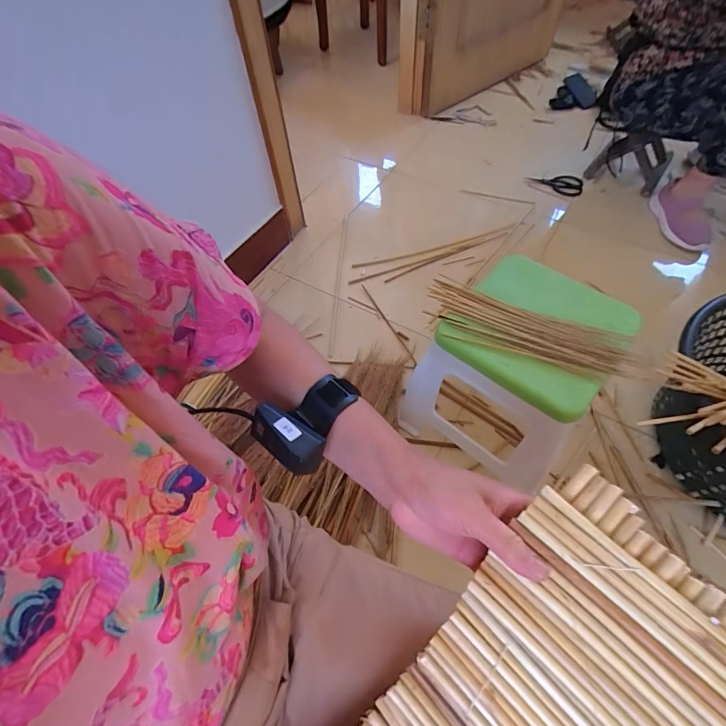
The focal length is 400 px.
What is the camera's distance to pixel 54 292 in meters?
0.160

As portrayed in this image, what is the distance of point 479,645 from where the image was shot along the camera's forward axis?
0.904 feet

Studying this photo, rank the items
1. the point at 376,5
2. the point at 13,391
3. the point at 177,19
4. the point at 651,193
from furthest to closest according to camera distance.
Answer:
the point at 376,5, the point at 651,193, the point at 177,19, the point at 13,391

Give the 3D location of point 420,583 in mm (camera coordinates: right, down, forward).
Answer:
(54, 211, 377)

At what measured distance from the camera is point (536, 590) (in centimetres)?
27.2

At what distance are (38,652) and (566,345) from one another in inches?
24.23

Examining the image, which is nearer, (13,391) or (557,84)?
(13,391)

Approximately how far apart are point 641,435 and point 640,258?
64.7cm

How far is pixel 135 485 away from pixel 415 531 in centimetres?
20.6

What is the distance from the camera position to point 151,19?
0.806m

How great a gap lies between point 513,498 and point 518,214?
1.250m

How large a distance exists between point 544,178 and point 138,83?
4.079ft

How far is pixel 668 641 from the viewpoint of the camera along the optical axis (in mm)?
237

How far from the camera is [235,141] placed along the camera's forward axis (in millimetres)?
962

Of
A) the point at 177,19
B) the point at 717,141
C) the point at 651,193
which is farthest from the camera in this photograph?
the point at 651,193

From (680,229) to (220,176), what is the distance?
1.289 metres

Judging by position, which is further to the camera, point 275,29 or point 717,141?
point 275,29

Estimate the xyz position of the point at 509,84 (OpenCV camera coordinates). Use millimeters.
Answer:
(694, -1317, 1872)

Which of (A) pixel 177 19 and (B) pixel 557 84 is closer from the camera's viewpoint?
(A) pixel 177 19

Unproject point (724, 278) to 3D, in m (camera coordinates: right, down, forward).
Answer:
(1.135, -0.266, 1.240)

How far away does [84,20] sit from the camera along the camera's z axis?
841 millimetres

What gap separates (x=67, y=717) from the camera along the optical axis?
188mm

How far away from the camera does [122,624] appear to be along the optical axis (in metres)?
0.201
